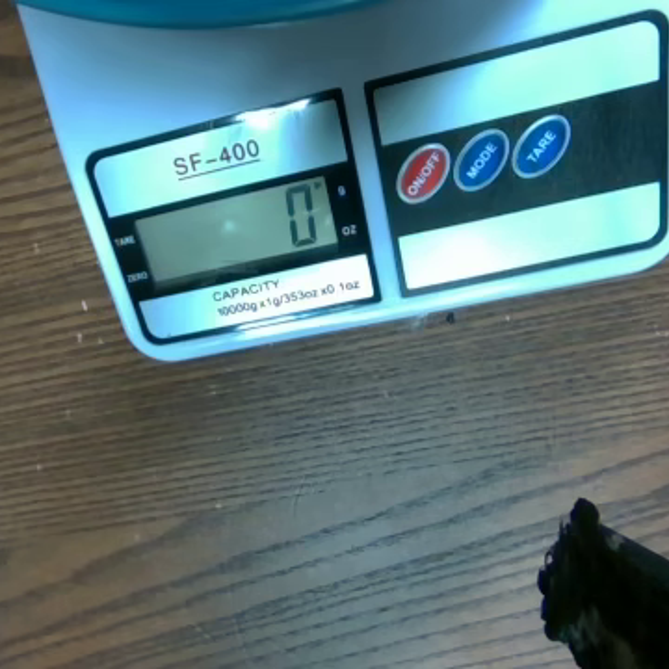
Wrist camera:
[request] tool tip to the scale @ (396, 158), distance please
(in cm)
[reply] 10.0 centimetres.
